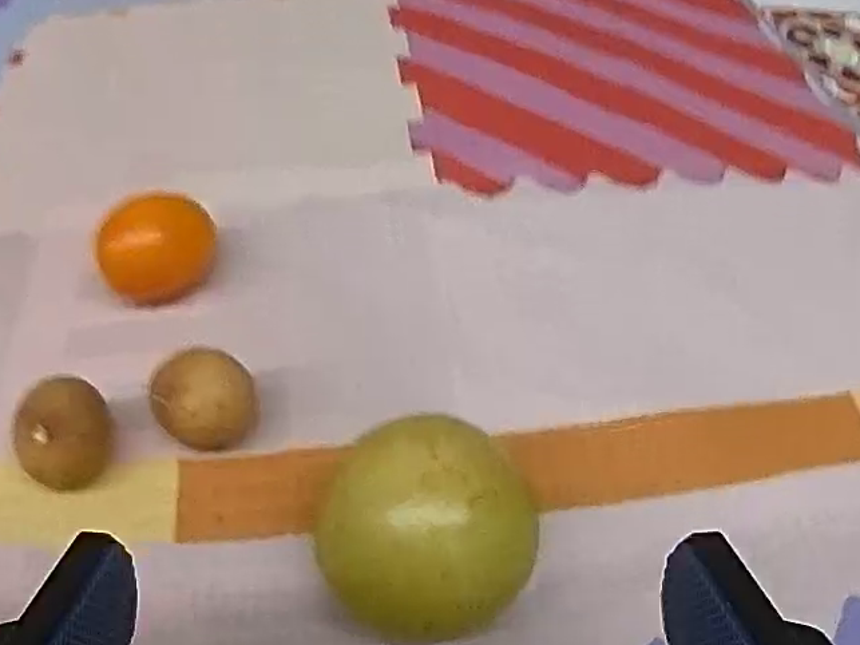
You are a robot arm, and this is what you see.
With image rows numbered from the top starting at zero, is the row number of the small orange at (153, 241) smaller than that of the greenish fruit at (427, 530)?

yes

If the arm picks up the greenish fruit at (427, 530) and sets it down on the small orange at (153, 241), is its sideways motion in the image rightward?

no

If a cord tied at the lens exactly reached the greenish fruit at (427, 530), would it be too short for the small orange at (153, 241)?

yes

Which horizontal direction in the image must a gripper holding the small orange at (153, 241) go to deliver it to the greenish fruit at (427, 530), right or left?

right

